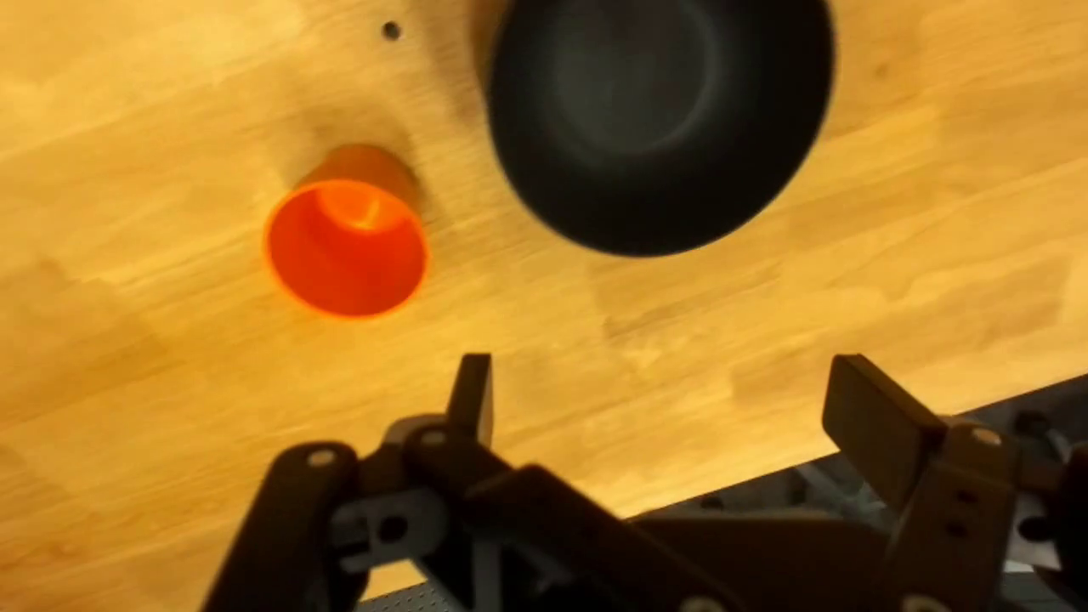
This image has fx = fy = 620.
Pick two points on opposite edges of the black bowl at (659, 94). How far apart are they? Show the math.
True span ≈ 16.4 cm
Edges: (490, 127), (818, 127)
Span in the image = 818 - 490 = 328 px
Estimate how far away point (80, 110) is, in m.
0.33
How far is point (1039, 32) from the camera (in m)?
0.37
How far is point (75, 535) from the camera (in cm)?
49.7
